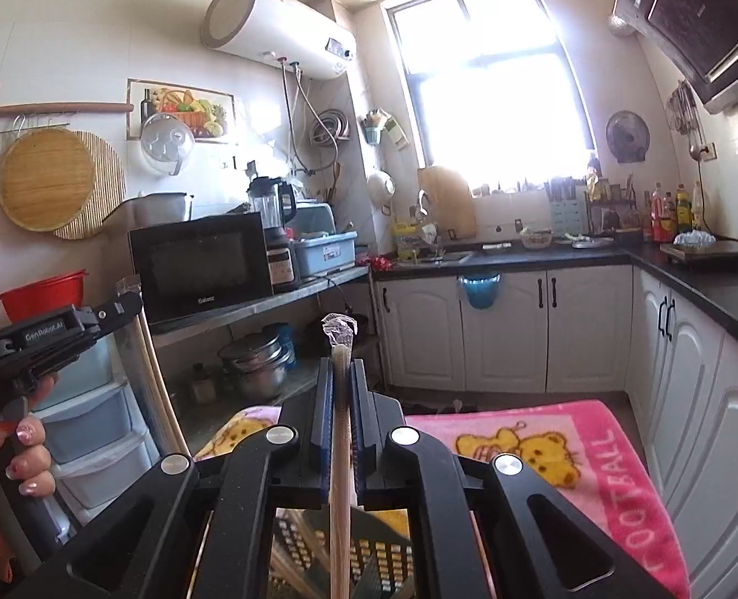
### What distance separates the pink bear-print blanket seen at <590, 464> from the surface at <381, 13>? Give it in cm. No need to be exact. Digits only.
273

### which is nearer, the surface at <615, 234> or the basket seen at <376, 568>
basket seen at <376, 568>

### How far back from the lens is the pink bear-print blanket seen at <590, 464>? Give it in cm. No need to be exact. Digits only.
39

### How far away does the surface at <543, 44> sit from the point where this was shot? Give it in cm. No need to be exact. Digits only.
147

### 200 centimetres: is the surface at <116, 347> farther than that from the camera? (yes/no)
no

